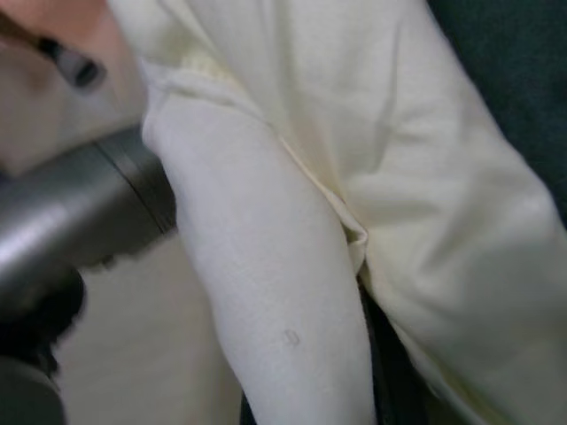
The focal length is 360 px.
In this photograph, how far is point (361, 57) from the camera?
2.48 inches

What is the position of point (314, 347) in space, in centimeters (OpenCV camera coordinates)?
(0.5, 2.4, 6.1)

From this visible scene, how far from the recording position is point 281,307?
63 mm

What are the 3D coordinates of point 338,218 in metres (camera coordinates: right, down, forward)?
(0.011, 0.002, 0.074)

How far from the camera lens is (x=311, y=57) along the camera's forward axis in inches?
2.55

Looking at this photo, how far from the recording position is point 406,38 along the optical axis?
0.06m

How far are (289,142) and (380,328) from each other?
0.04 metres

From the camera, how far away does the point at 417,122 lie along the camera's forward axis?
2.46 inches

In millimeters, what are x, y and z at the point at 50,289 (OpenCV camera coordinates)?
(-82, 29, 125)

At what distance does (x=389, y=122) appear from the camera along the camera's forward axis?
64mm

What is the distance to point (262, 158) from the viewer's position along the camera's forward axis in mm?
73

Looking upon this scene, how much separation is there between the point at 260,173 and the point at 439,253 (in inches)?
1.44

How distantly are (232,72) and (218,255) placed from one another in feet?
0.13

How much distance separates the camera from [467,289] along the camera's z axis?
62 millimetres

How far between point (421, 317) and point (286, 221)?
30 mm

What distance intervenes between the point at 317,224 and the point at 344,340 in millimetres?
22

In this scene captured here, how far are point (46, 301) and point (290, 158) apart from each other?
4.24 inches

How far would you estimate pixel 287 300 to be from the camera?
0.207ft
